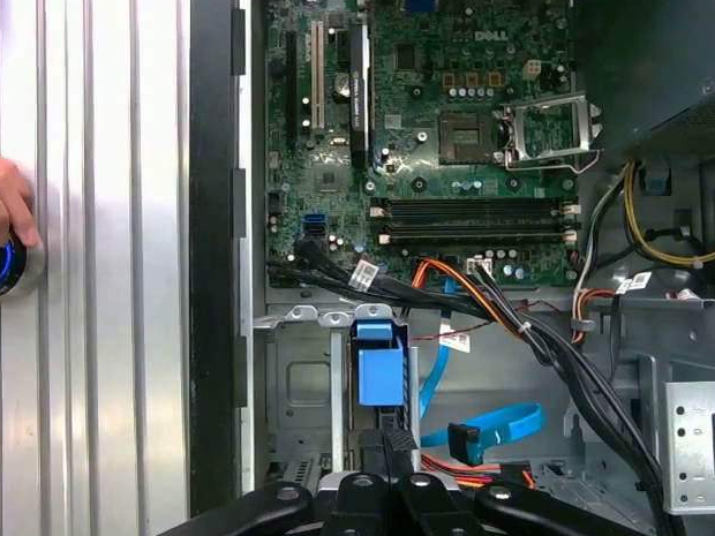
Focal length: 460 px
Prompt: Work out how far point (558, 270) is from the camera's viewpoint.
Options: 36.0 cm | 56.9 cm | 89.9 cm
Response: 36.0 cm

Prompt: Point (394, 138): less than 70 cm from camera?
Options: Yes | No
Response: Yes

Prompt: Checking: how far is point (401, 44) from point (22, 432)?
Options: 13.8 cm | 24.7 cm | 79.7 cm | 44.4 cm
Response: 44.4 cm

Prompt: please estimate depth for point (22, 432)
Options: 63.1 cm | 36.9 cm
Response: 36.9 cm

Prompt: In three-dimensional space, how far apart are point (533, 299) and point (669, 268)?
Options: 37.1 cm | 9.5 cm | 18.8 cm
Response: 9.5 cm

